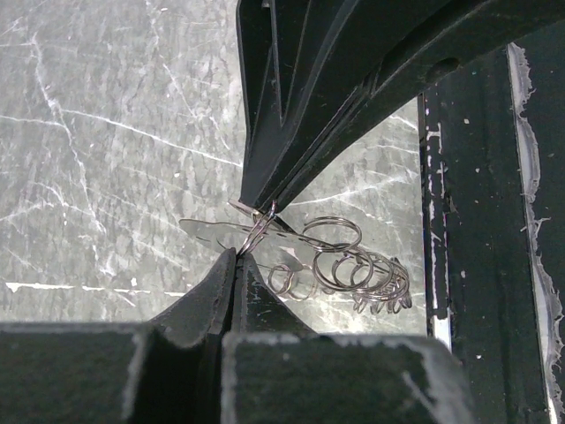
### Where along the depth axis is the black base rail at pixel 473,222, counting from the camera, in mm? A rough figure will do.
280 mm

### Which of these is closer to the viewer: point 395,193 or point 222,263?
point 222,263

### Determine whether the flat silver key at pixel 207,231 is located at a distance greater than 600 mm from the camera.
no

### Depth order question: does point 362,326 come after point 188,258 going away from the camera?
no

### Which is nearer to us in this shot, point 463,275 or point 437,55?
point 437,55

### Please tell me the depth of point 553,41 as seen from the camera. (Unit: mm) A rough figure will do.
297 mm

